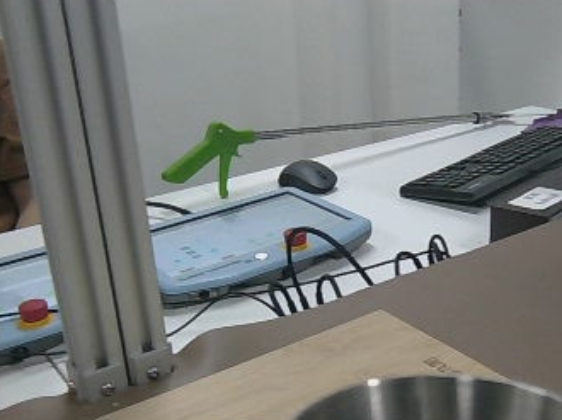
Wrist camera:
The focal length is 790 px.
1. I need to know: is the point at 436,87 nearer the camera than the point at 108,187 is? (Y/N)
N
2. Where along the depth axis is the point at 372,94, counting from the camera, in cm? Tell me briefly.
Looks like 271 cm.
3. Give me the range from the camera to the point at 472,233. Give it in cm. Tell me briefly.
The camera is 105 cm from the point at 472,233.
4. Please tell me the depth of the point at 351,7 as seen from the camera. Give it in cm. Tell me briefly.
Approximately 264 cm.
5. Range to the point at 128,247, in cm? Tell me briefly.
I'd estimate 54 cm.
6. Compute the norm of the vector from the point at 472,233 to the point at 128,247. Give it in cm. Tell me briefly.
I'd say 62 cm.
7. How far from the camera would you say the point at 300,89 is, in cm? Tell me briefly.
It's 294 cm away.
